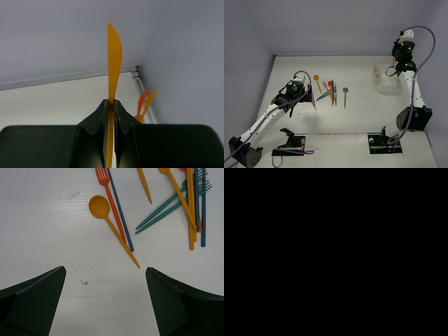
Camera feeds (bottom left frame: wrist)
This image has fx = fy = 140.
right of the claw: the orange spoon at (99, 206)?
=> no
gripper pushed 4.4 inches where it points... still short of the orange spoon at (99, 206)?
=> yes
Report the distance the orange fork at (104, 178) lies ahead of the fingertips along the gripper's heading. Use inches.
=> 8.3 inches
